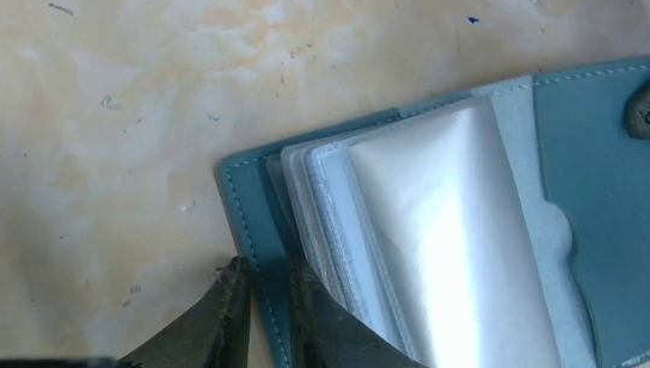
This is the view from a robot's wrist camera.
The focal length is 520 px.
Q1. Find the depth of the spot at pixel (551, 73).
1) 17 centimeters 2) 30 centimeters
A1. 1

Q2. The spot at pixel (224, 134) is how far from the camera?
1) 15 centimeters 2) 10 centimeters
A2. 1

Q3. What depth would a depth sensor at the camera report for the spot at pixel (232, 262)?
1) 5 centimeters 2) 15 centimeters 3) 3 centimeters 4) 9 centimeters
A3. 2

